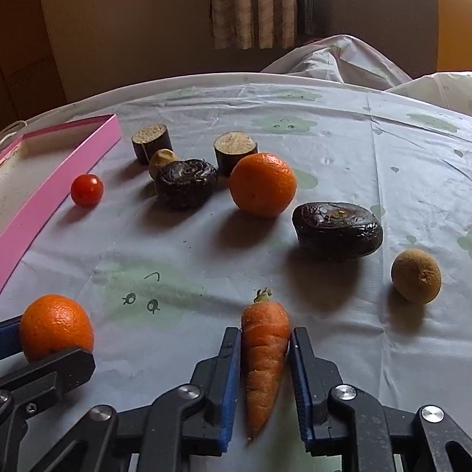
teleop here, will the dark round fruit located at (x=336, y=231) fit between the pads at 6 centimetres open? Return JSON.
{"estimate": true}
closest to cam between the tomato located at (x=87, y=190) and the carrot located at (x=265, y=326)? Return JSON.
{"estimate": "carrot"}
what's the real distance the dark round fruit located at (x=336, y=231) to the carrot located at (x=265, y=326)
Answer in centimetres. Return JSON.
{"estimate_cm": 5.6}
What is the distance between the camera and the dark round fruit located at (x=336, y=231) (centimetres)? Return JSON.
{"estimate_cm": 13.4}
